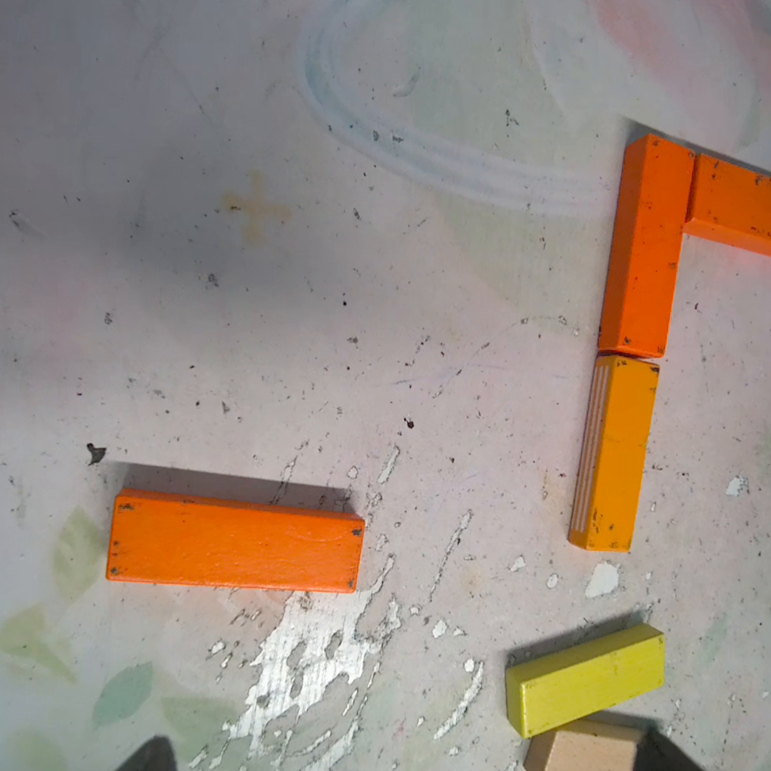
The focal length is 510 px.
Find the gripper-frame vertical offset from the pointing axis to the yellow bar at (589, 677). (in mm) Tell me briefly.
Move 119 millimeters down.
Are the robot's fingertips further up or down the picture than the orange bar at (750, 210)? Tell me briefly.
The robot's fingertips are further down in the picture.
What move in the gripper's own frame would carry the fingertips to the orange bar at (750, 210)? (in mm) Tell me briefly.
Go 170 millimeters right, 76 millimeters up and 211 millimeters forward.
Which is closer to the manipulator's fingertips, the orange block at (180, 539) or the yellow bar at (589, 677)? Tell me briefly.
That would be the orange block.
